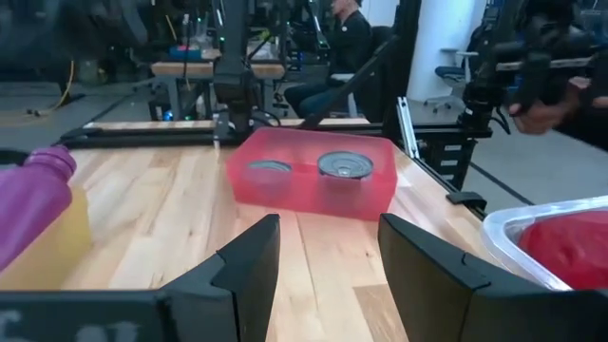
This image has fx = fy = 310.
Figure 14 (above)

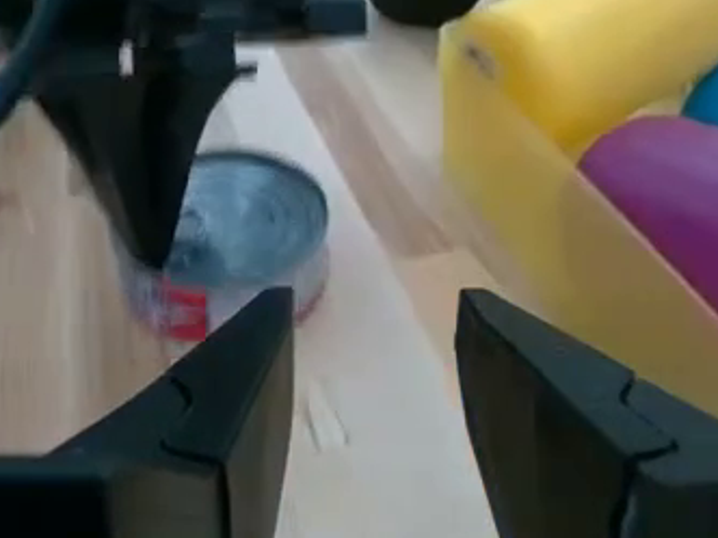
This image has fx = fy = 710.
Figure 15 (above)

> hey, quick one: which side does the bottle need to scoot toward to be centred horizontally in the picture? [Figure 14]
Right
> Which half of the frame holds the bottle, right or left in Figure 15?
Right
